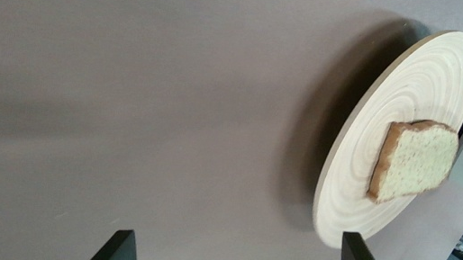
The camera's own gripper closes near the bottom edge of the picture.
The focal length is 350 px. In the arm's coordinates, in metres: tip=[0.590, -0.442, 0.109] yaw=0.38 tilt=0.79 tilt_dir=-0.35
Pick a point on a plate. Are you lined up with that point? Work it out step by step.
Plate: at (419, 79)
Spot straight below the gripper: (143, 138)
Error right in the picture ≈ 0.322 m
Error up in the picture ≈ -0.049 m, ignoring height (the point only appears above the landing spot because of the viewpoint)
Picture right, in the arm's axes = (cos(yaw), sin(yaw)) = (cos(0.38), sin(0.38)) = (0.929, 0.371)
Picture up, in the arm's axes = (-sin(yaw), cos(yaw)) = (-0.371, 0.929)
Move = error right × picture right + error up × picture up = 0.322 × (0.929, 0.371) + (-0.049) × (-0.371, 0.929) = (0.317, 0.074) m
Goal = tip + move = (0.590, -0.442) + (0.317, 0.074) = (0.907, -0.368) m
Distance to move = √(0.317² + 0.074²) = 0.326 m
Lined up (within 0.02 m)? 0.326 ≥ 0.02, so no
